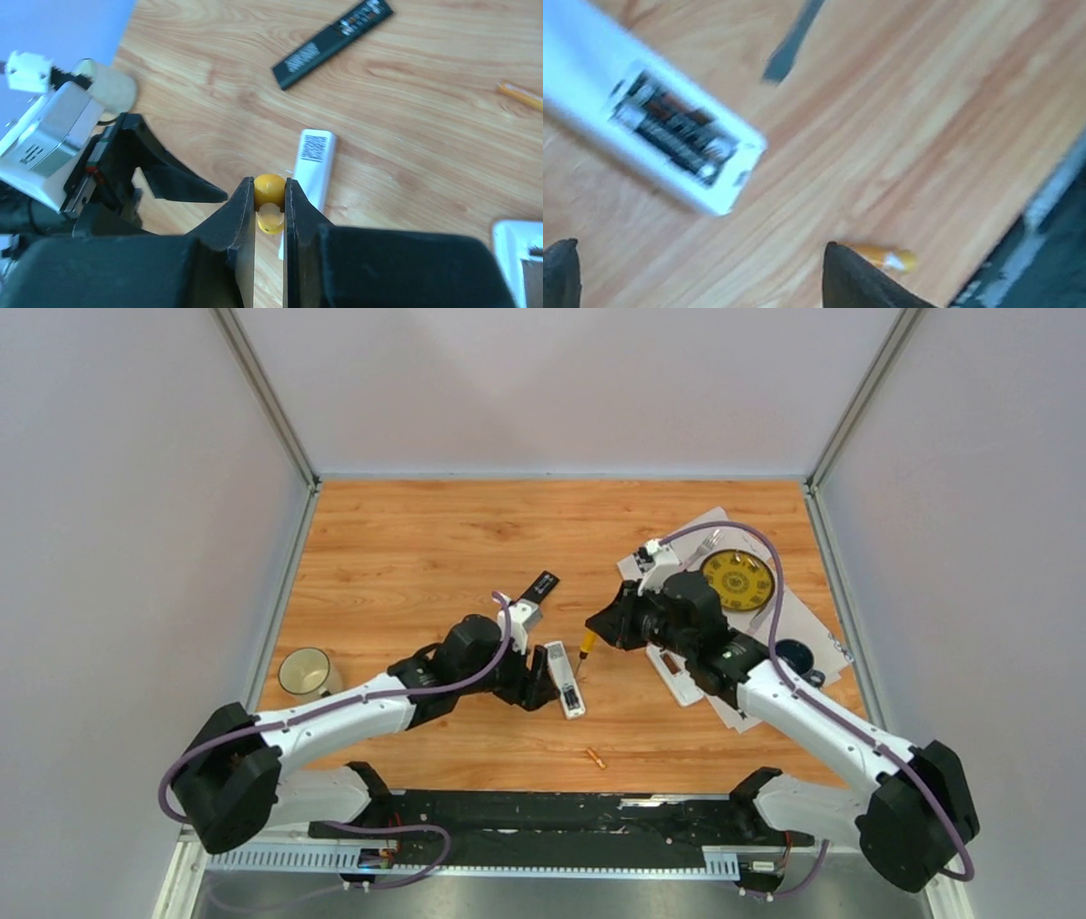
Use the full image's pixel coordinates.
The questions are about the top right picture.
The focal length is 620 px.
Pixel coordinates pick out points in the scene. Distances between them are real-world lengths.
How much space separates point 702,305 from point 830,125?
9.8cm

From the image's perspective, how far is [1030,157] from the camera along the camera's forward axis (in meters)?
0.360

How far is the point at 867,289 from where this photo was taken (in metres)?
0.115

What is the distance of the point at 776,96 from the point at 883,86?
59mm

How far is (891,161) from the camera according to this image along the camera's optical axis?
303 mm

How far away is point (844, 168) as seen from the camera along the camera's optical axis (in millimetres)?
287

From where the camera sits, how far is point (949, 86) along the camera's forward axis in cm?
32.7

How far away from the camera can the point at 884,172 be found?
0.301 metres

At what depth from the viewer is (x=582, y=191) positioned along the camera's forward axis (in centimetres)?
21.7

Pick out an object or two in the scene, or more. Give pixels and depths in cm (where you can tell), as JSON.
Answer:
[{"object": "batteries", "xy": [672, 126], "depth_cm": 21.9}, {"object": "screwdriver", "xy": [811, 12]}]

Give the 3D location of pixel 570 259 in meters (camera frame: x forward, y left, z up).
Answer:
(0.127, 0.053, -0.023)

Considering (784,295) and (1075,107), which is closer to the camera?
(784,295)

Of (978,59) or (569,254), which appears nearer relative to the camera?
(569,254)

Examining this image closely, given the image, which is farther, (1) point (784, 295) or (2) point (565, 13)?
(1) point (784, 295)

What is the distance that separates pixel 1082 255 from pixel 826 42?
20.2cm

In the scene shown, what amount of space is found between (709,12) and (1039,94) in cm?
20.2

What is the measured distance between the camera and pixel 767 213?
263mm

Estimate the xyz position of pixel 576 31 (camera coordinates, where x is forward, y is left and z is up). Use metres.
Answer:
(0.198, 0.079, 0.041)
